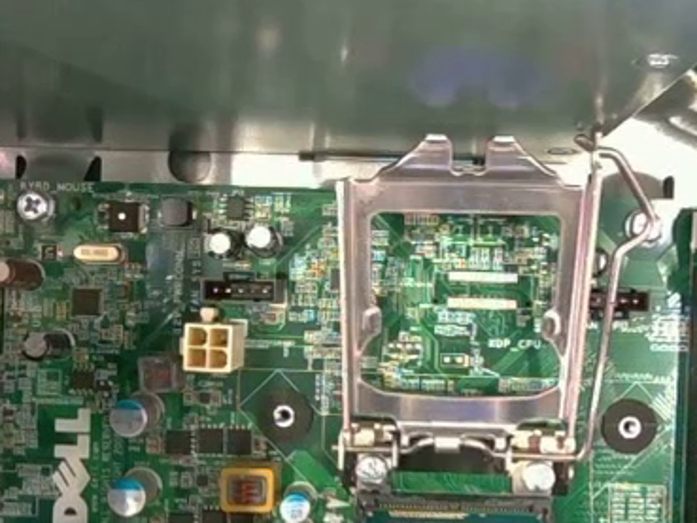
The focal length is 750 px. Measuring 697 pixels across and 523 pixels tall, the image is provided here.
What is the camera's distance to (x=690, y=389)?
0.513ft

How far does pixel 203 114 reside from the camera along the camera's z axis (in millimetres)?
137

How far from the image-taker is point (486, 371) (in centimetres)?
16.1

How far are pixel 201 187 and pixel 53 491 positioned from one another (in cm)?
7.5

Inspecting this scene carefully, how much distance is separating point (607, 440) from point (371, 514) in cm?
5.4

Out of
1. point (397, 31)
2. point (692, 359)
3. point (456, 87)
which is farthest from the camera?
point (692, 359)

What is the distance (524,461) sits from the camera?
0.513ft

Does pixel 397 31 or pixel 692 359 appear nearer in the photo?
pixel 397 31

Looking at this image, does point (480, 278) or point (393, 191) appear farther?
point (480, 278)

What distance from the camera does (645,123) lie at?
169 millimetres

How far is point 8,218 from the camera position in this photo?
17.0 centimetres

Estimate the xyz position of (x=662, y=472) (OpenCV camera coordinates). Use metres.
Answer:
(0.069, 0.046, 0.157)

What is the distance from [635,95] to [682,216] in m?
0.059

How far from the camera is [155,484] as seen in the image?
0.165 meters

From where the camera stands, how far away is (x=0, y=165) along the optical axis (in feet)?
0.588

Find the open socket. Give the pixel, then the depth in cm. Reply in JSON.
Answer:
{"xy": [452, 501], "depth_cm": 15.7}

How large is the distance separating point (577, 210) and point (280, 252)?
2.53 inches

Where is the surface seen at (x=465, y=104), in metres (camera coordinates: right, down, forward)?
(0.019, -0.026, 0.122)
